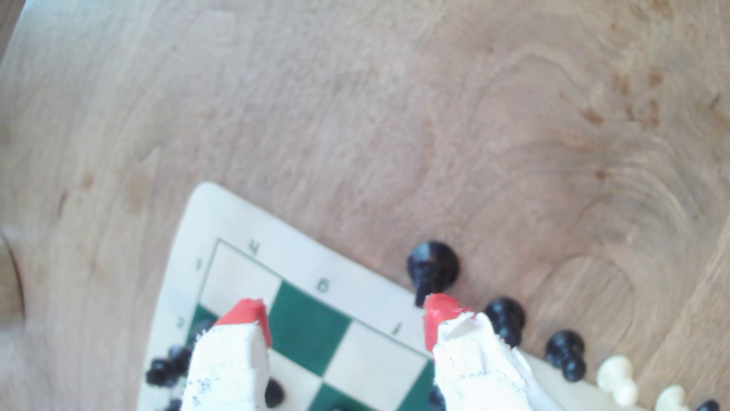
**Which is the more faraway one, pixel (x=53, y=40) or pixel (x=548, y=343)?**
Pixel (x=53, y=40).

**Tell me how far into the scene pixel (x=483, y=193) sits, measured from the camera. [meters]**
Roughly 0.192 m.

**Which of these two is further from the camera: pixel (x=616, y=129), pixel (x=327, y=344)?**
Pixel (x=327, y=344).

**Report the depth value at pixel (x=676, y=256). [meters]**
Roughly 0.177 m.

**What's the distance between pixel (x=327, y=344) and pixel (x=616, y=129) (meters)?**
Roughly 0.163 m.

